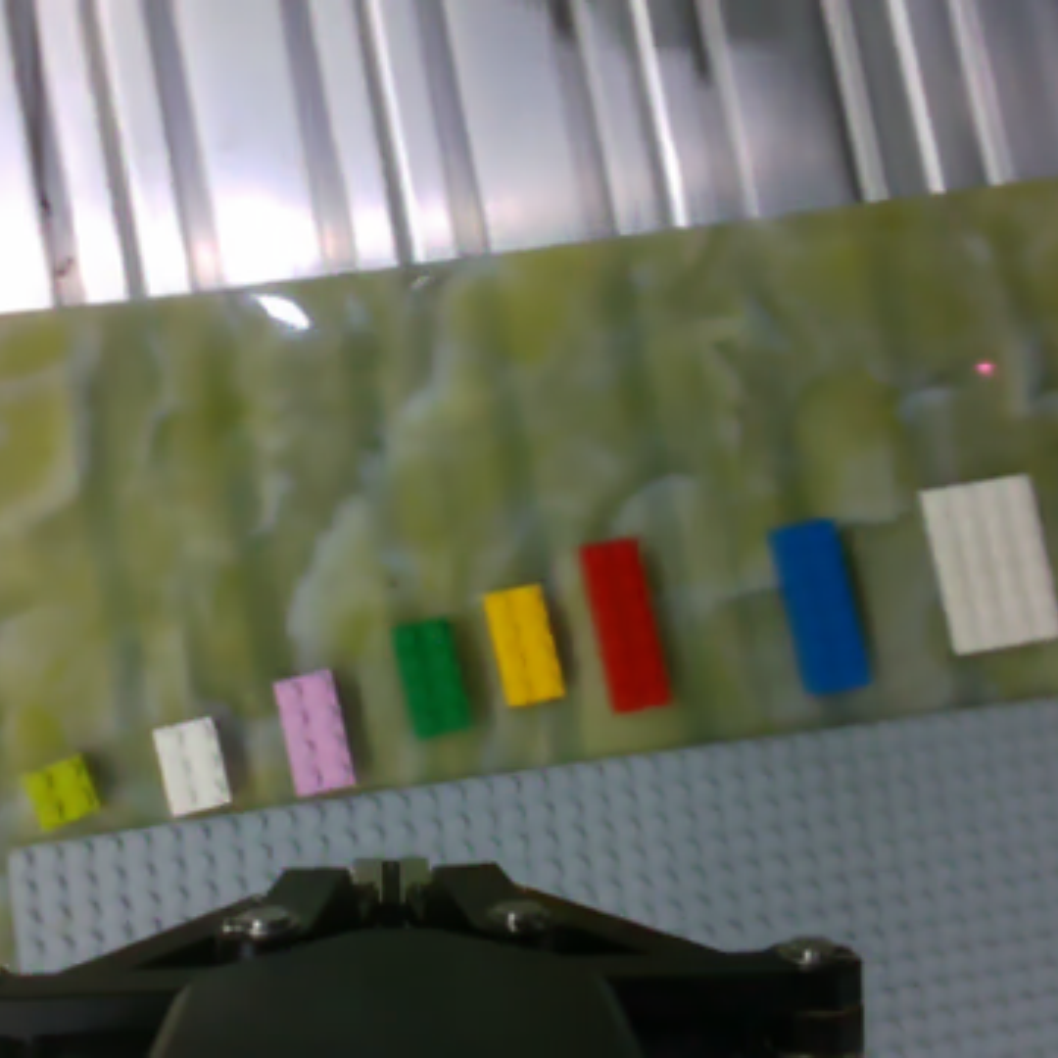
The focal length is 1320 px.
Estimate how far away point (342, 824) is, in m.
0.370
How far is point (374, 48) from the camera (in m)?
0.398
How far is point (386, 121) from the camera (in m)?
0.395
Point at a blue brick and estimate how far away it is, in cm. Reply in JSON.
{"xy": [809, 559], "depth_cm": 37.8}
